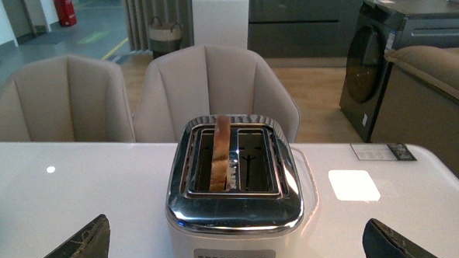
(1) Left or right: which way must the jaws travel to line up with the toaster @ x=235, y=235?
Solution: right
(2) Robot, how far forward along the tool axis is the bread @ x=223, y=127 from your fingertips, in centimeters? Number only.
Solution: 28.9
(3) Gripper-frame vertical error to the toaster @ x=235, y=235, in centimeters?
Solution: 14.7 down
(4) If the jaws kept going straight ahead, would they pass within 4 centimetres of the bread @ x=223, y=127? (yes/no)
Solution: No.
(5) how far till the fingertips are even with the toaster @ x=235, y=235
Answer in centimeters. Number only.
Solution: 15.0
